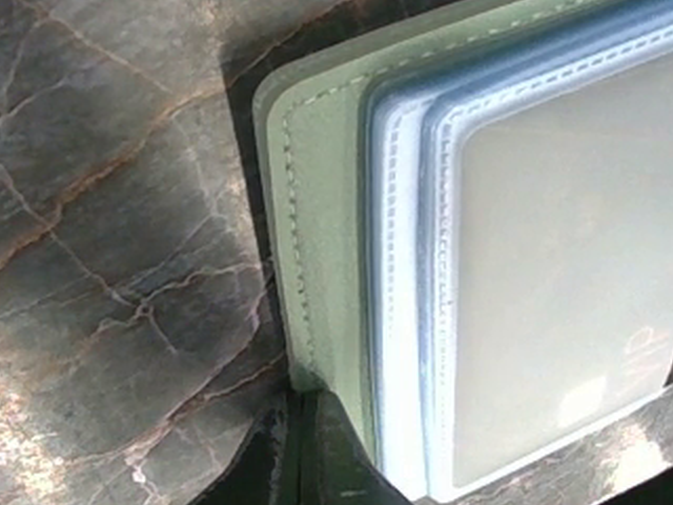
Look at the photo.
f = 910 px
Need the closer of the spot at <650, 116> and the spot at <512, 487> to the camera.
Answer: spot at <650, 116>
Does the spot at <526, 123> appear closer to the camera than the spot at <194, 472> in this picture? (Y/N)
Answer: Y
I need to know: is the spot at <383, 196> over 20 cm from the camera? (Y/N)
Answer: N
